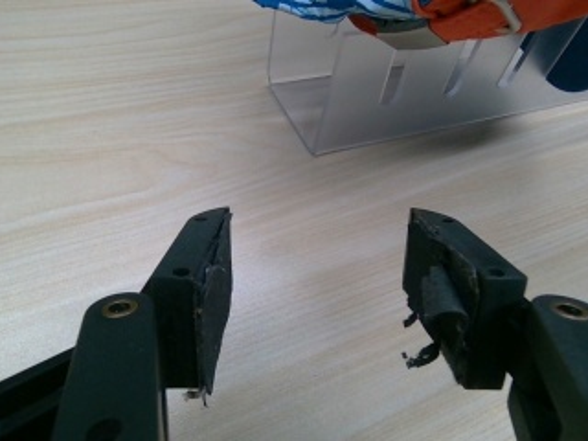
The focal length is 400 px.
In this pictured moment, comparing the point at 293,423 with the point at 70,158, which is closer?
the point at 293,423

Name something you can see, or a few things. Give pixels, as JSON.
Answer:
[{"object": "bag", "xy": [531, 15]}]

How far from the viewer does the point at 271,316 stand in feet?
0.501

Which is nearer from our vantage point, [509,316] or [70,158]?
[509,316]

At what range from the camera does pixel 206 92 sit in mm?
229

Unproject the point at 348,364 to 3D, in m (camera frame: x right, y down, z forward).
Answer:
(0.020, 0.053, 0.146)

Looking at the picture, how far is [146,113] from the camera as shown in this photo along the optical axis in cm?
21.2

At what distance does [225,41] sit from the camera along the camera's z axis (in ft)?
0.865

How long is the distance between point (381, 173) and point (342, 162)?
2.1 centimetres

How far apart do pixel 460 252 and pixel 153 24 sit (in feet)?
0.861

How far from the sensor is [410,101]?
0.203 metres

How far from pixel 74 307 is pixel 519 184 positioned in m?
0.224

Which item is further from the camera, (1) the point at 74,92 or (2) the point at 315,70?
(2) the point at 315,70

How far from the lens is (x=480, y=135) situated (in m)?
0.242

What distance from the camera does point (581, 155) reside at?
24.4cm

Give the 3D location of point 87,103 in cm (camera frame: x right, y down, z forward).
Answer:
(-11.0, -6.2, 21.0)

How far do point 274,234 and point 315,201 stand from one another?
28 millimetres

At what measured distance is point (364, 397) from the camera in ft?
0.458
